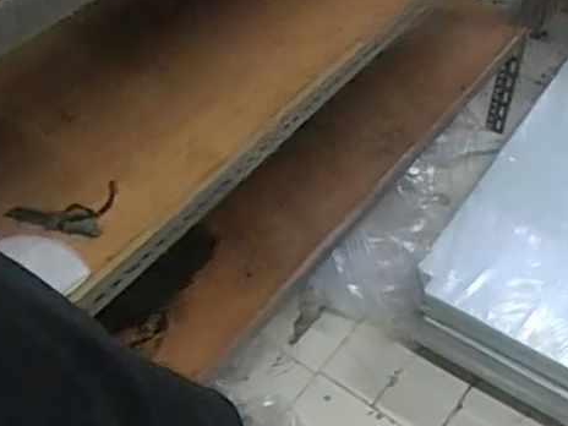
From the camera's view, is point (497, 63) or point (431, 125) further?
point (497, 63)

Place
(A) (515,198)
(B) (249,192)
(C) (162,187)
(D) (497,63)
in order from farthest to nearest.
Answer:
(D) (497,63), (A) (515,198), (B) (249,192), (C) (162,187)

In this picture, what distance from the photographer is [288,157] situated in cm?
135.9

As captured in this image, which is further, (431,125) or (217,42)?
(431,125)

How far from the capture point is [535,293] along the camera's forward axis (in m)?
1.28

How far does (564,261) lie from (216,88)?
0.78 meters

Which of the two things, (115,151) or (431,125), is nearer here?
(115,151)

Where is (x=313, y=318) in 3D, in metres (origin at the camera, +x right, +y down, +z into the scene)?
(0.068, 0.238, 1.574)

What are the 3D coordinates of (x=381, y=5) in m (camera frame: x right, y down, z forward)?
(0.149, -0.314, 1.088)

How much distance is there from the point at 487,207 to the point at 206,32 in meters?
0.70

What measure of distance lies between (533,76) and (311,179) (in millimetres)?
1077

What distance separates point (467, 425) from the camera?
140.0 cm

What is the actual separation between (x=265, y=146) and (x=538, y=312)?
2.118ft

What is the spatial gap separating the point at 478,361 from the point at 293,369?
15.69 inches

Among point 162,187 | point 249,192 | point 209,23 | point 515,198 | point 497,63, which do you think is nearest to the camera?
point 162,187

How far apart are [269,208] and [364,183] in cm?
22.4

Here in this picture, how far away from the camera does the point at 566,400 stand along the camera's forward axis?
1.31 meters

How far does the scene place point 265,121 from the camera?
96.6cm

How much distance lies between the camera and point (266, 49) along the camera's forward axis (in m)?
1.08

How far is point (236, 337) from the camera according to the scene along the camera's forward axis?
121.6 centimetres

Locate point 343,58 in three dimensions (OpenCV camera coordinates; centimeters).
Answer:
(8.9, -22.6, 105.3)

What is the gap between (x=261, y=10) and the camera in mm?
1092

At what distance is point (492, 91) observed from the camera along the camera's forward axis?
72.77 inches
